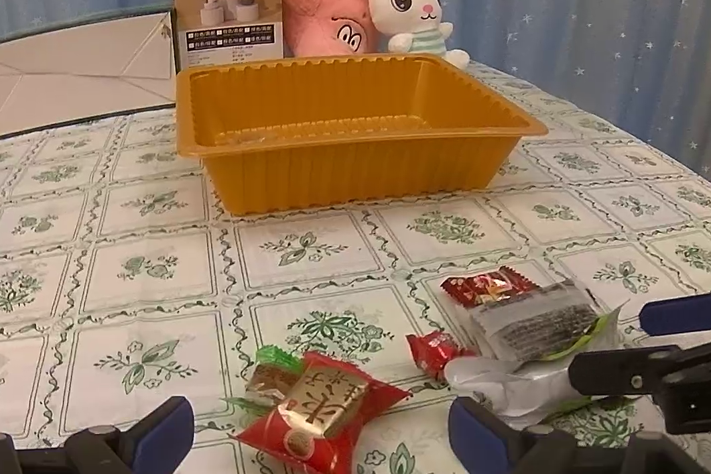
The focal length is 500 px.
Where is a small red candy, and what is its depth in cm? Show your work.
Pixel: (433, 352)
Opposite edges: (416, 365), (450, 336)
Apparent size = sqrt((450 - 416)**2 + (365 - 336)**2) = 45 px
Physical size ~ 2.1 cm
Depth = focal length * physical size / apparent size = 500 * 2.1 / 45 = 23.3 cm
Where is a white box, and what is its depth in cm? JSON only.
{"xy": [74, 81], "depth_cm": 51.3}
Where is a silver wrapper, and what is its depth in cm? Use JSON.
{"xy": [510, 393], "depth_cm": 19.9}
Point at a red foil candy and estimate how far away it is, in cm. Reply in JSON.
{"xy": [490, 285], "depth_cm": 26.0}
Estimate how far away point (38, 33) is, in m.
0.468
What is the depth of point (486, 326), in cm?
23.5
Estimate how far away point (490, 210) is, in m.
0.359
